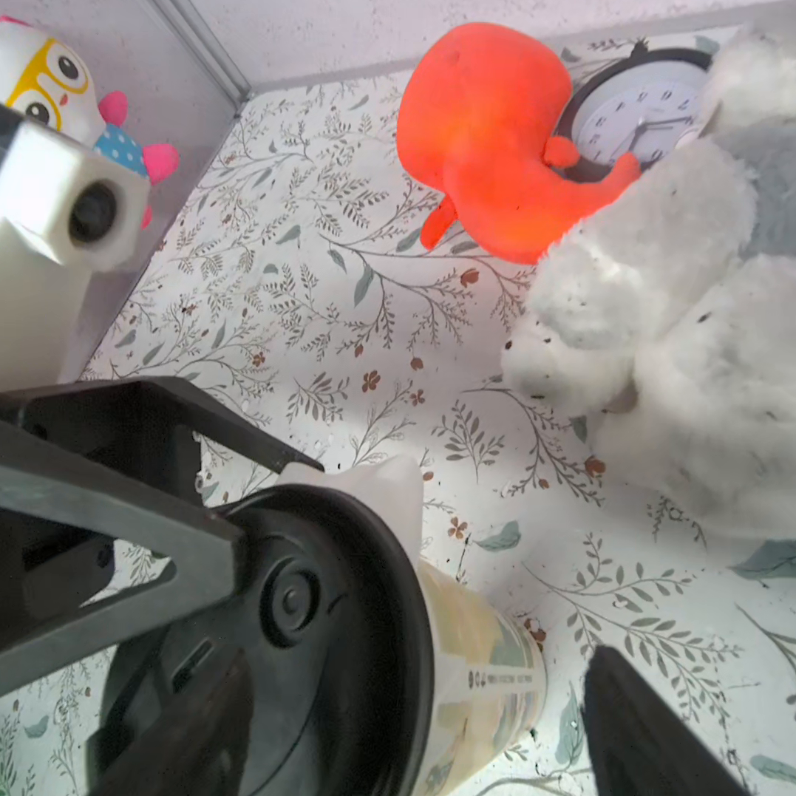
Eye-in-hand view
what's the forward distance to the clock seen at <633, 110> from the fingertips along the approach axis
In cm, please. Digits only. 32.3
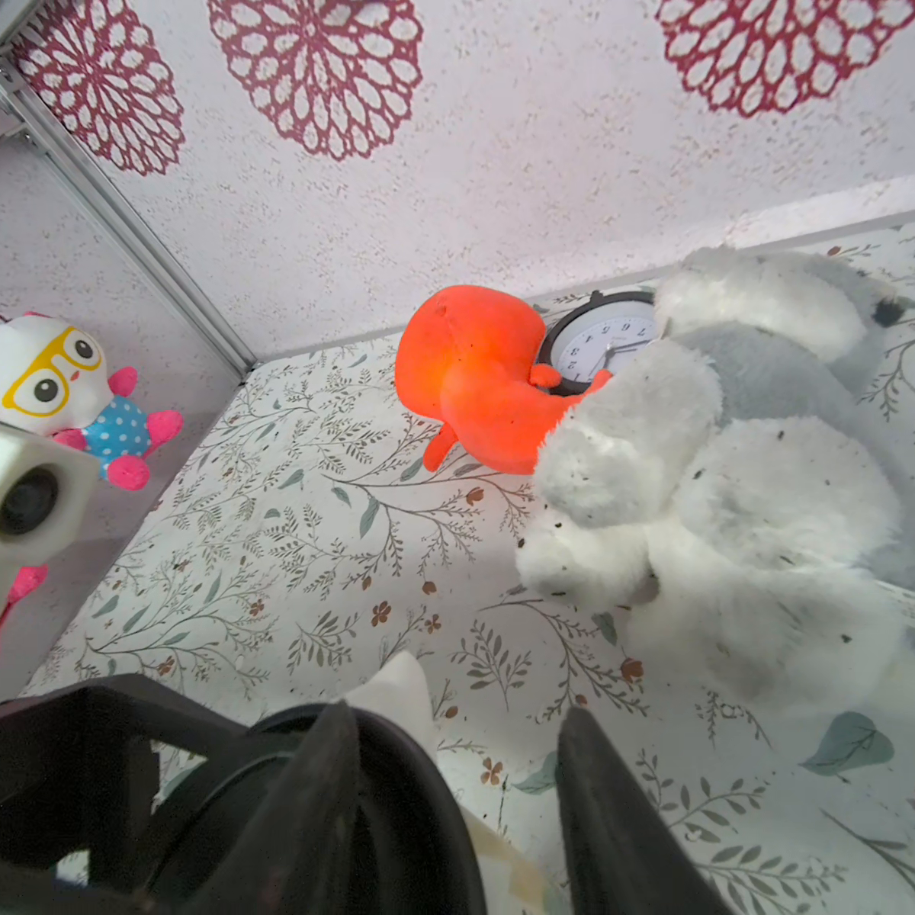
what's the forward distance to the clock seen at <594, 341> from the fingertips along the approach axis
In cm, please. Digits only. 34.0
